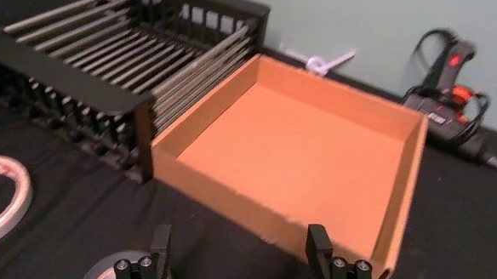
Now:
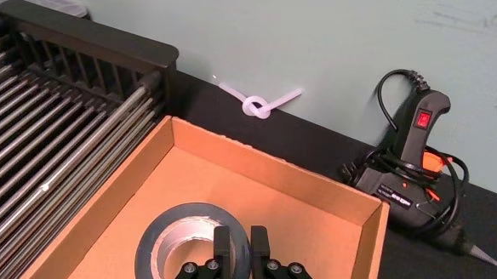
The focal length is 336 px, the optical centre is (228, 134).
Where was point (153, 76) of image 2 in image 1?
[253, 20]
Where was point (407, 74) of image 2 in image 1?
[442, 31]
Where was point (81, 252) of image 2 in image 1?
[197, 130]
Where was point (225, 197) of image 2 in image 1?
[297, 116]
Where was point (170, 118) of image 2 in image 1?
[259, 56]
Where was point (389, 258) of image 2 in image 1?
[425, 162]
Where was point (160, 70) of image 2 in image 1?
[258, 17]
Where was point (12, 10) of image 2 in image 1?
out of view
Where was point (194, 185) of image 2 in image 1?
[273, 106]
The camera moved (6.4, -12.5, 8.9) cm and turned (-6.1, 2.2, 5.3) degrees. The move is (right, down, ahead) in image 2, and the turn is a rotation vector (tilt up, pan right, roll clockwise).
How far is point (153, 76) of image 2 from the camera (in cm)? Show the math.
Match in image 1: (253, 20)
Lens distortion: small
Corrected for the turn = (253, 20) rotated by (6.1, -2.2, -5.3) degrees = (228, -23)
Shift in y = -23 − 76 = -99 px
Pixels from centre = -23 − 134 = -157 px
Depth = (focal length × move down − pixels from centre × move ahead) / shift = (336 × (-12.5) − (-157) × 8.9) / (-99) = (-4200 − (-1397.3)) / (-99) = -2802.7 / (-99) = 28.3 cm
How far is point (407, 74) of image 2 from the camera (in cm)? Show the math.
Match in image 1: (442, 31)
Lens distortion: small
Corrected for the turn = (442, 31) rotated by (6.1, -2.2, -5.3) degrees = (421, -26)
Shift in y = -26 − 74 = -100 px
Pixels from centre = -26 − 134 = -160 px
Depth = (focal length × move down − pixels from centre × move ahead) / shift = (336 × (-12.5) − (-160) × 8.9) / (-100) = (-4200 − (-1424)) / (-100) = -2776 / (-100) = 27.8 cm
